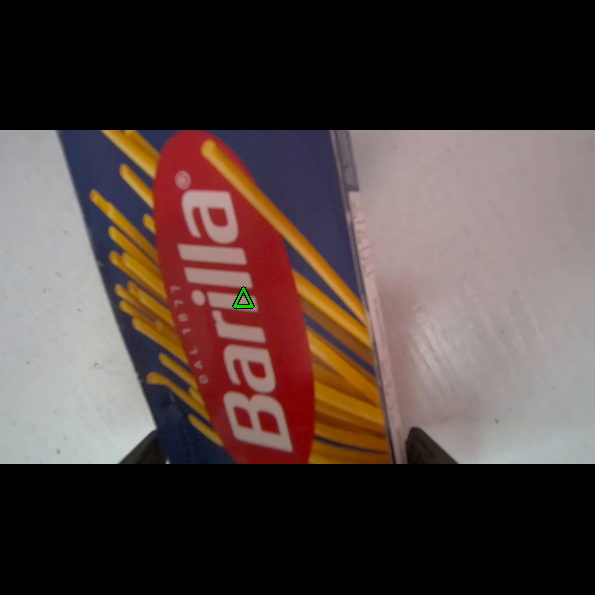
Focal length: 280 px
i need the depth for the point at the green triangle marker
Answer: I'd say 6.3 cm.
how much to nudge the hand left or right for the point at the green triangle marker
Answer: Should be 0.8 cm to the left.
